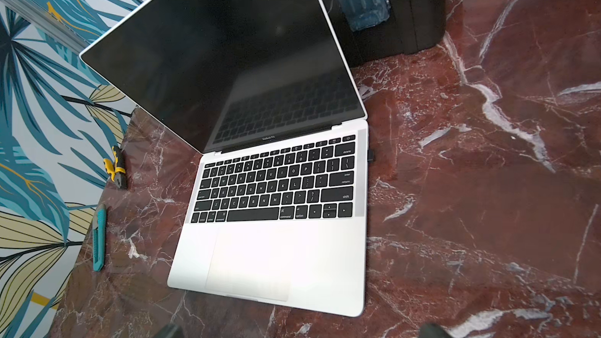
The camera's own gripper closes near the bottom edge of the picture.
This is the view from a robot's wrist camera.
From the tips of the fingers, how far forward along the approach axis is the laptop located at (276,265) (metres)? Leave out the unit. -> 0.177
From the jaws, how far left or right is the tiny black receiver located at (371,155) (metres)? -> right 0.082
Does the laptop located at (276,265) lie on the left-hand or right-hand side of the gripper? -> left
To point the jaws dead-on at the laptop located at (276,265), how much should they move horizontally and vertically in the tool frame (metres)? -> left 0.030, down 0.128
